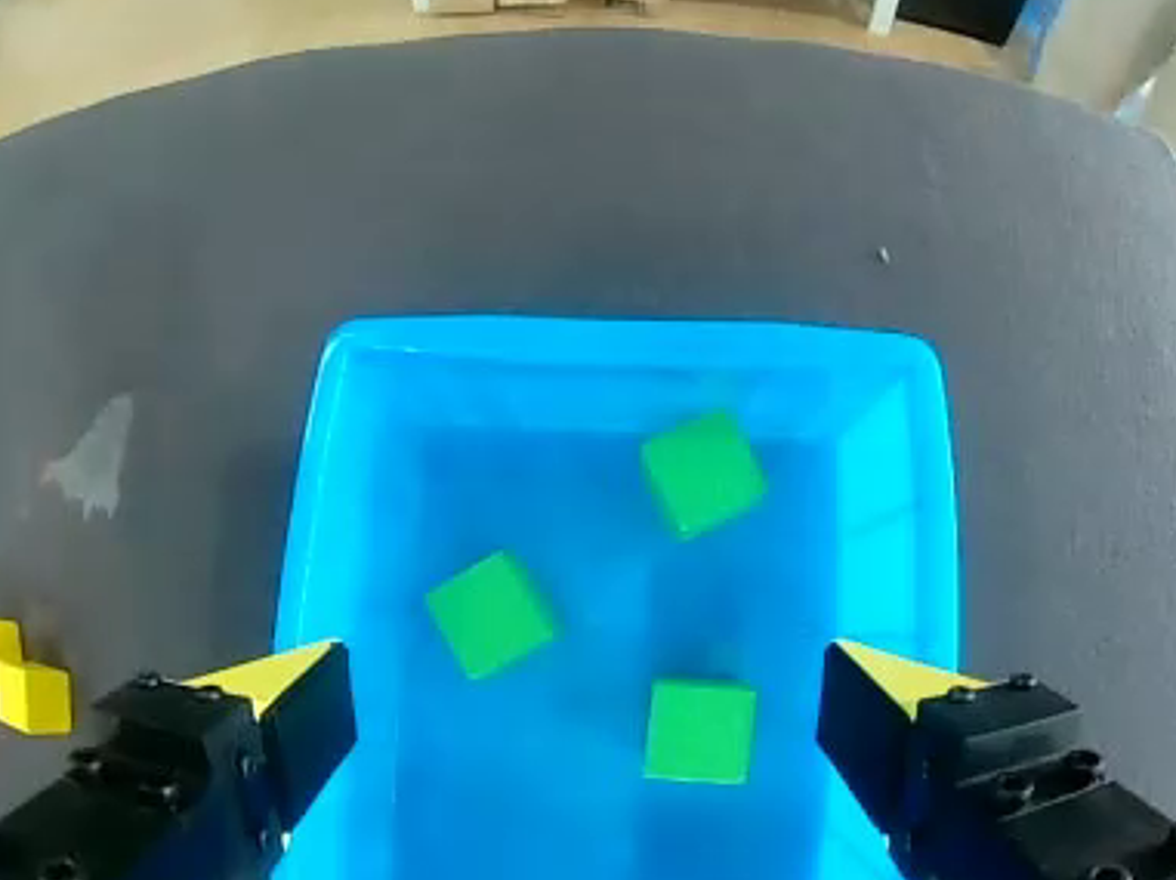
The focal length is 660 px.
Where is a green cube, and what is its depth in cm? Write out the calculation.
Pixel: (489, 612)
Edges: (465, 573), (518, 660)
Size in pixels = √((518 - 465)² + (660 - 573)²) = 102 px
Real size ≈ 3.1 cm
Depth = focal length × real size / size in pixels = 660 × 3.1 / 102 = 20.1 cm
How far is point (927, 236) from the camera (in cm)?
24.8
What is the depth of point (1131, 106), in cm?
82.2
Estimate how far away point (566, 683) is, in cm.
20.6
